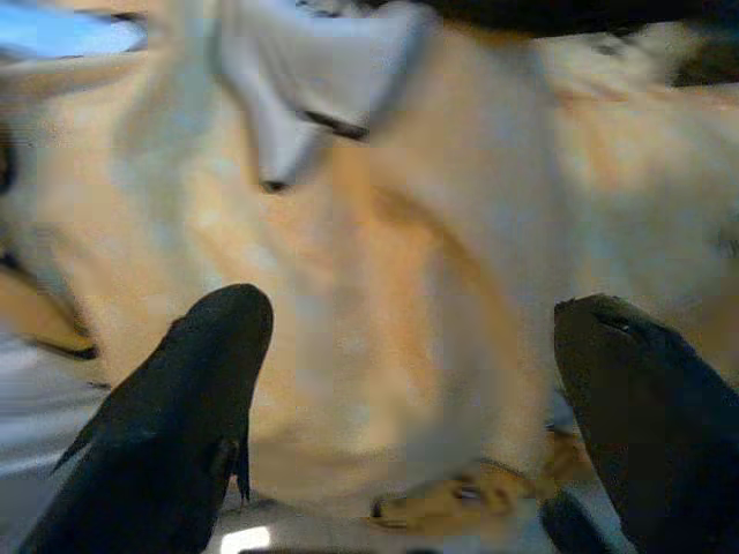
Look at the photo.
the point at (307, 200) camera distance = 0.214 metres
the point at (498, 388) observed depth = 0.229 metres
farther from viewpoint the point at (643, 83) vs the point at (21, 264) = the point at (643, 83)
